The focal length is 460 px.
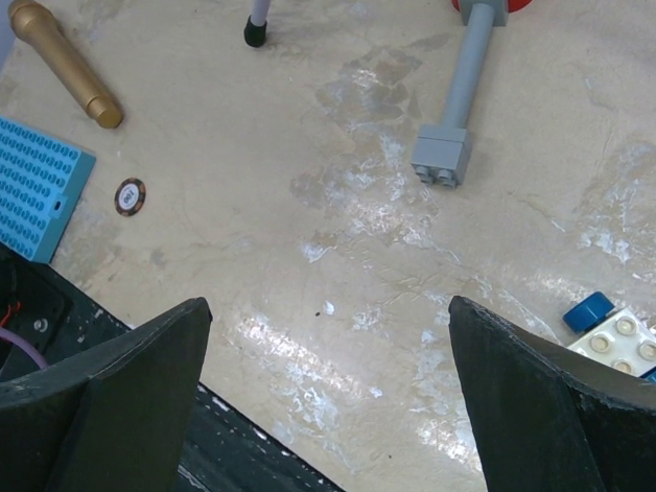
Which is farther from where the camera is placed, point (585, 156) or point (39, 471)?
point (585, 156)

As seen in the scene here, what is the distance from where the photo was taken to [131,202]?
454 millimetres

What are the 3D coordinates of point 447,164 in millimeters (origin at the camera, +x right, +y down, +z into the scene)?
(78, -53, 297)

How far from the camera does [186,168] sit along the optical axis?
1.426ft

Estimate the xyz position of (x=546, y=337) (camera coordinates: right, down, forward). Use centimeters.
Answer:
(13.8, 5.8, 28.2)

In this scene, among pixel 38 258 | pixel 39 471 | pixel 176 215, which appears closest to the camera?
pixel 39 471

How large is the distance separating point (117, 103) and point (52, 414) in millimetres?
501

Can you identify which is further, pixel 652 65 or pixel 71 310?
pixel 71 310

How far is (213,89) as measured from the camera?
440 millimetres

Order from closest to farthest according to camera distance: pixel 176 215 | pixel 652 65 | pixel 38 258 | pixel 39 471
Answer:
1. pixel 39 471
2. pixel 652 65
3. pixel 176 215
4. pixel 38 258

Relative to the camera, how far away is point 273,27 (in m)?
0.425

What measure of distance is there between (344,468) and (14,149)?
50.5cm

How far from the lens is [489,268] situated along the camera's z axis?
30.5 centimetres

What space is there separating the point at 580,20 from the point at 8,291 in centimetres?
57.5

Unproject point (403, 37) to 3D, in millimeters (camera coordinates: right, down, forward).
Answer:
(61, -168, 366)

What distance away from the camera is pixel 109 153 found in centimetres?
48.5

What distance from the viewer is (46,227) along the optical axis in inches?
18.56

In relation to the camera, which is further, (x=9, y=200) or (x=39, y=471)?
(x=9, y=200)

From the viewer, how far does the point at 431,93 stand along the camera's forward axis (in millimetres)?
346

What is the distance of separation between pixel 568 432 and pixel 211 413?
0.341m

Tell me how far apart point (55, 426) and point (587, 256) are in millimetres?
296

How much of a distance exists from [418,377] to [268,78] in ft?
0.946

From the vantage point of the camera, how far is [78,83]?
48.3 cm
